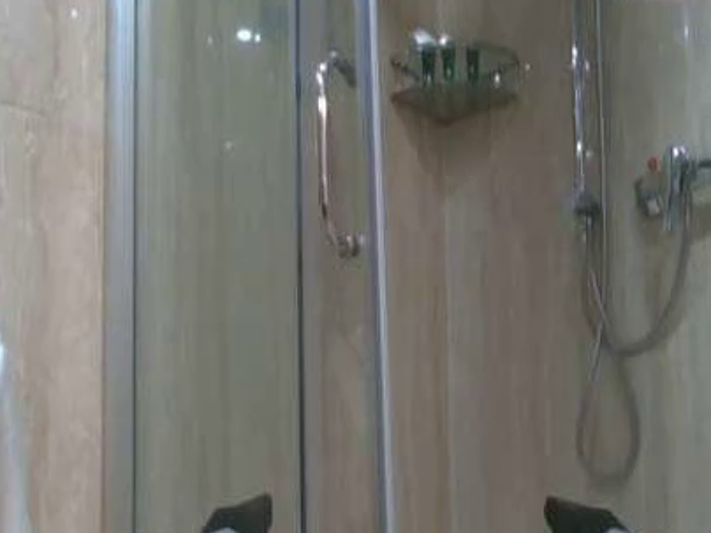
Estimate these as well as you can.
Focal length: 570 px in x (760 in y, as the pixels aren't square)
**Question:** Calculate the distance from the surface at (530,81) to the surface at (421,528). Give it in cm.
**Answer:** 84.1 centimeters

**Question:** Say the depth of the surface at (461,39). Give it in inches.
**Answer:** 60.0 inches

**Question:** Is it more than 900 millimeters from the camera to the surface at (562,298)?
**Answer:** yes

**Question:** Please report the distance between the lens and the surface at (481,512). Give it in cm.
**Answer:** 133.2 centimeters

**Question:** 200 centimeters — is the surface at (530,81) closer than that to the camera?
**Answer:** yes

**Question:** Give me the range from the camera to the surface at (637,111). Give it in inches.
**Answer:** 47.1 inches

